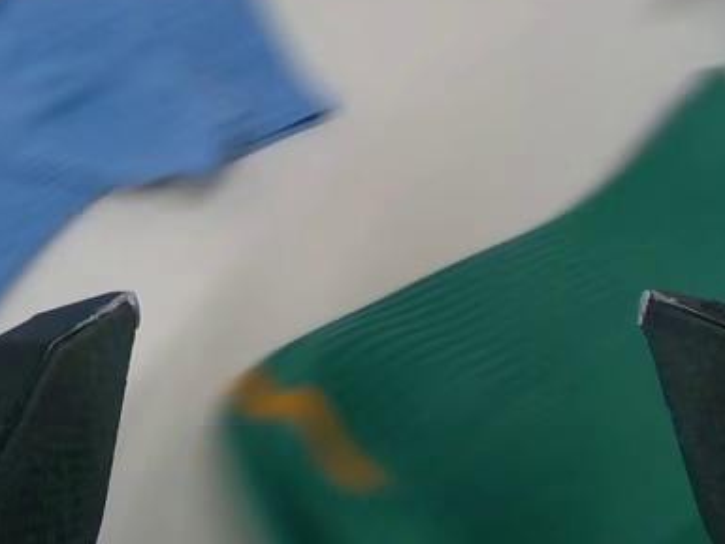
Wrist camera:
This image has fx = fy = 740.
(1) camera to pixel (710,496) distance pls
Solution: About 88 millimetres
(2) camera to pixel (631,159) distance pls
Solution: About 222 millimetres
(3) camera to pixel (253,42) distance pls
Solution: About 251 millimetres
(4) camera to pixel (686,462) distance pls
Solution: About 94 millimetres
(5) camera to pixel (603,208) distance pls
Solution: About 208 millimetres
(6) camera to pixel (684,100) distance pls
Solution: About 247 millimetres
